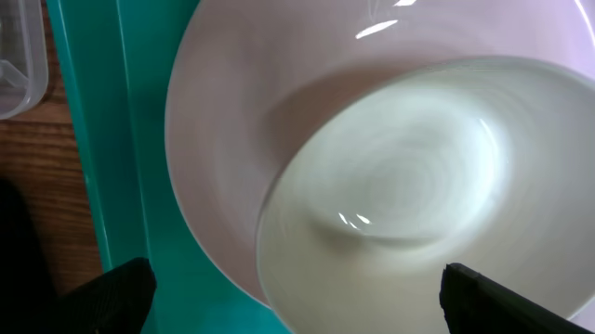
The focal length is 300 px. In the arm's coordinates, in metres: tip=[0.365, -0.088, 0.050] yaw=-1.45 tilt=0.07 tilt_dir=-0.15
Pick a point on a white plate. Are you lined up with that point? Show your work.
White plate: at (280, 58)
Spot straight below the gripper: (294, 199)
Gap right in the picture ≈ -0.006 m
Gap up in the picture ≈ 0.062 m
Picture right, in the arm's axes = (cos(yaw), sin(yaw)) = (cos(-1.45), sin(-1.45)) = (0.121, -0.993)
Picture up, in the arm's axes = (-sin(yaw), cos(yaw)) = (0.993, 0.121)
Move = gap right · picture right + gap up · picture up = -0.006 · (0.121, -0.993) + 0.062 · (0.993, 0.121) = (0.061, 0.013) m
New position = tip + move = (0.365, -0.088) + (0.061, 0.013) = (0.426, -0.075) m
Length of the move = √(0.061² + 0.013²) = 0.062 m
Lined up (within 0.02 m)? 0.062 ≥ 0.02, so no
